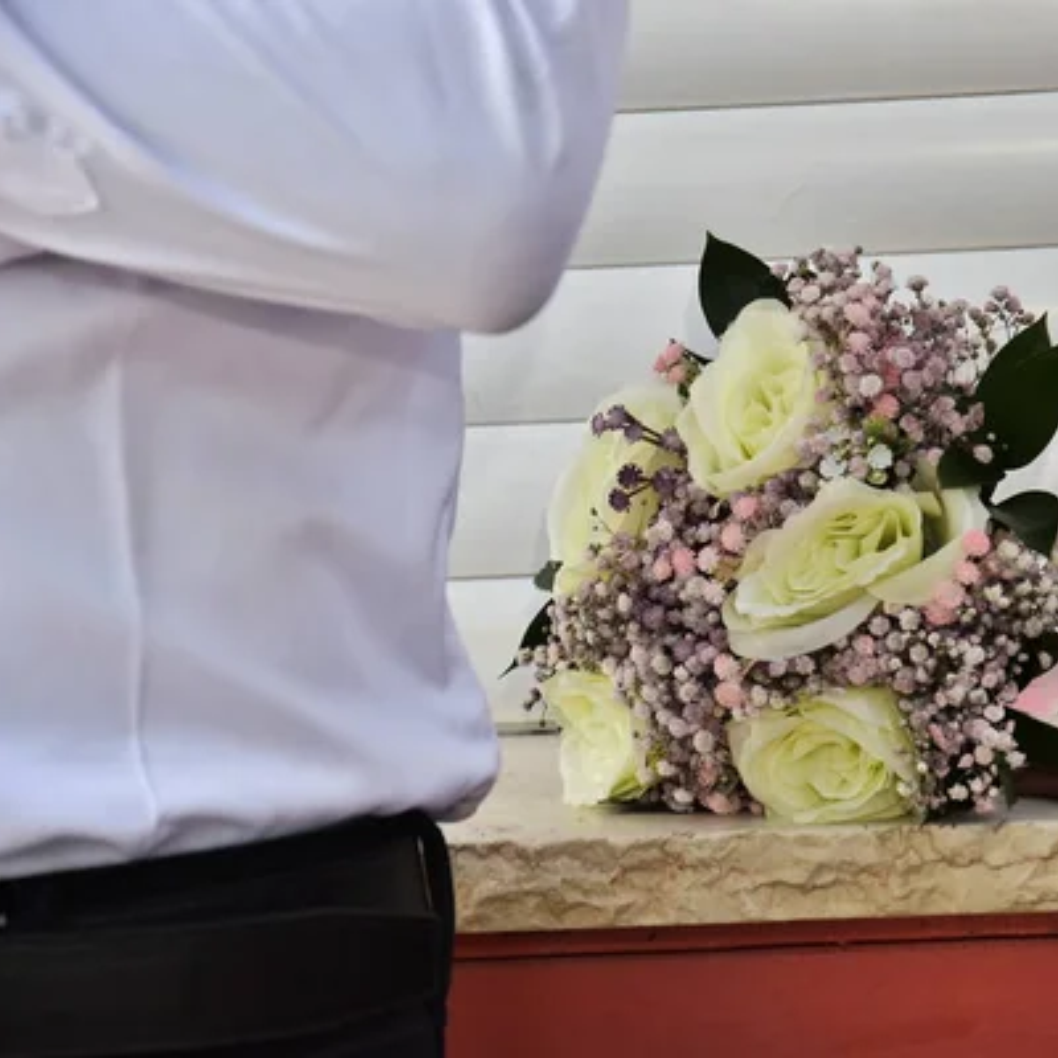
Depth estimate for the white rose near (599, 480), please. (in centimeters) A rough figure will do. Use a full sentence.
The camera sees the white rose near (599, 480) at a depth of 121 cm.

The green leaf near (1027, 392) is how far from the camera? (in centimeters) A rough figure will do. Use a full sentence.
The distance between the lens and the green leaf near (1027, 392) is 115 cm.

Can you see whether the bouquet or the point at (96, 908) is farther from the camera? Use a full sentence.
Checking the bouquet against the point at (96, 908), the farther from the camera turns out to be the bouquet.

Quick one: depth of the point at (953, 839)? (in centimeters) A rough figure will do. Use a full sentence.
From the lens, the point at (953, 839) is about 111 cm away.

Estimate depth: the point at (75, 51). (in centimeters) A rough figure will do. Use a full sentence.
The point at (75, 51) has a depth from the camera of 76 cm.

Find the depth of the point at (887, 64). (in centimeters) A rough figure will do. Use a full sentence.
The distance between the lens and the point at (887, 64) is 157 cm.

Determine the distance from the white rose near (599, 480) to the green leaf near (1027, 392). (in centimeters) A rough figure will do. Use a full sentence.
A string stretched from the white rose near (599, 480) to the green leaf near (1027, 392) would measure 18 cm.

